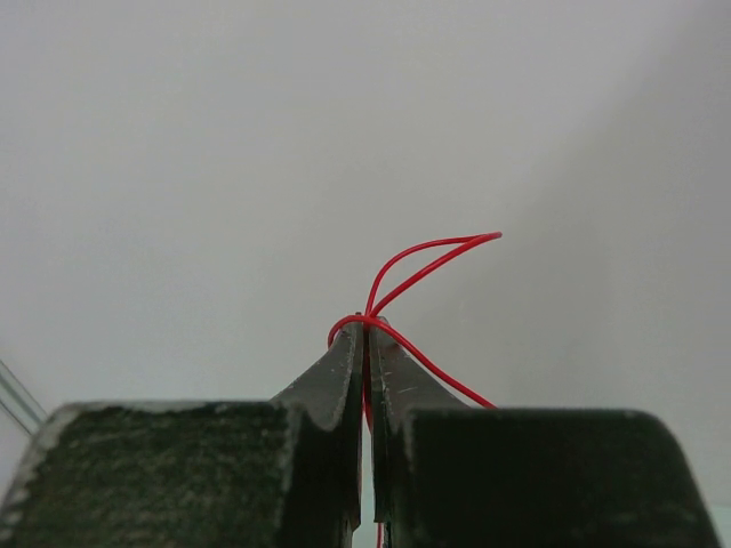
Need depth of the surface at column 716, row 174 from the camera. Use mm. 295 mm.
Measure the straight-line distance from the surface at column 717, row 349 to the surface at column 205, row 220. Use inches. 18.4 in.
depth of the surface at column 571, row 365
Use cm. 41.6 cm.
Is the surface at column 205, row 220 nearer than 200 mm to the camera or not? No.
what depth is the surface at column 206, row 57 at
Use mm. 333 mm.
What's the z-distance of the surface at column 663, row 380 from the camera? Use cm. 40.0 cm.
